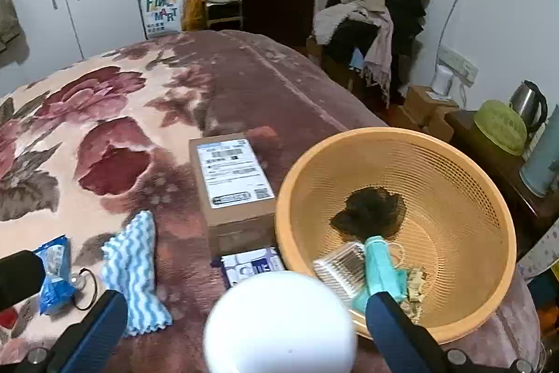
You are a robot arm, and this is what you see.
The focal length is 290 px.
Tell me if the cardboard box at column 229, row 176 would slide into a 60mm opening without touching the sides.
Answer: no
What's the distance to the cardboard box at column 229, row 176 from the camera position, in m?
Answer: 0.359m, roughly.
